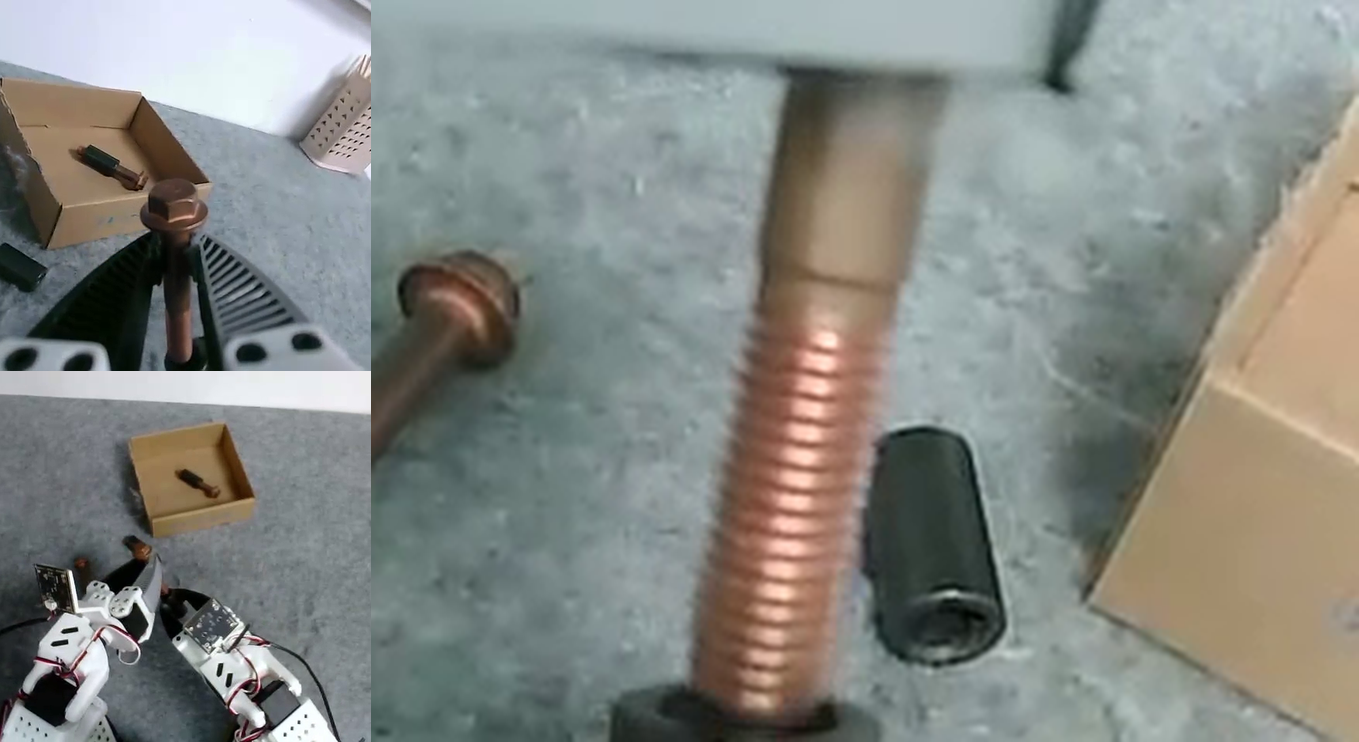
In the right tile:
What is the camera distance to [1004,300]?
1.037ft

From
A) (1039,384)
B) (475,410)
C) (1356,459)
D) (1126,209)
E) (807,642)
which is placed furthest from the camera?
(1126,209)

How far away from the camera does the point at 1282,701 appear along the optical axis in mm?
261

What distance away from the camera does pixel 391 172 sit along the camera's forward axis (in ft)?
0.984

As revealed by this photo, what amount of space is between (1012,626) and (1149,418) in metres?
0.059

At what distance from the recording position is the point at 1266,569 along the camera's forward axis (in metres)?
0.248

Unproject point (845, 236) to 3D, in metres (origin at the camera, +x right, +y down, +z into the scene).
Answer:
(-0.001, -0.009, 0.114)

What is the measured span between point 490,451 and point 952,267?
0.330 feet

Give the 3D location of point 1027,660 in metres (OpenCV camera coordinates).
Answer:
(0.025, 0.044, 0.255)

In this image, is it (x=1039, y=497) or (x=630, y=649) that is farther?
(x=1039, y=497)

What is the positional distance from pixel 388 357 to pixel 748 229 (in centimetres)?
7.9

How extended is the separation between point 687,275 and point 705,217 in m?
0.017

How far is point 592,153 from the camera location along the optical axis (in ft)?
1.041

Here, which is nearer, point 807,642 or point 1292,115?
point 807,642

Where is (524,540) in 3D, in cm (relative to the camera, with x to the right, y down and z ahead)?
(-5.0, 2.5, 24.8)

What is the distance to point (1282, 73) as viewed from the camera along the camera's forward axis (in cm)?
39.9

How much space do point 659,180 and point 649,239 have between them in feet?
0.056

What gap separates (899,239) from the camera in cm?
11.6

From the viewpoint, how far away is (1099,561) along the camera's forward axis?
0.898ft

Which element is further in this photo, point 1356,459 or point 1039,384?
point 1039,384

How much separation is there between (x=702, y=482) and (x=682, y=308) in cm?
4.0

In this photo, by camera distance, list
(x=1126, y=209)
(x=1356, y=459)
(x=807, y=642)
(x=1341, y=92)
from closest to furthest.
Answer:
(x=807, y=642) < (x=1356, y=459) < (x=1126, y=209) < (x=1341, y=92)

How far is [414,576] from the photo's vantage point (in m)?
0.238
